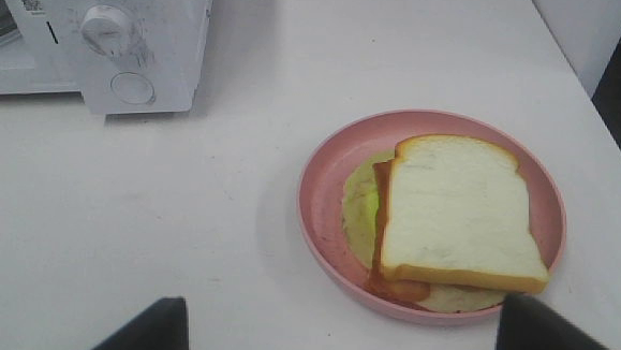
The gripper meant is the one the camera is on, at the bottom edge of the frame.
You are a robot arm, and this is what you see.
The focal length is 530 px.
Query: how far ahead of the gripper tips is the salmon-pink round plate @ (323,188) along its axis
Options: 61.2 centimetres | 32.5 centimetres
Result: 32.5 centimetres
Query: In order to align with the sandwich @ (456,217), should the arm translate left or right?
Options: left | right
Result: right
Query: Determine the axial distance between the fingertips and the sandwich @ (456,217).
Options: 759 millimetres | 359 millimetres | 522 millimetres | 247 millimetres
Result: 247 millimetres
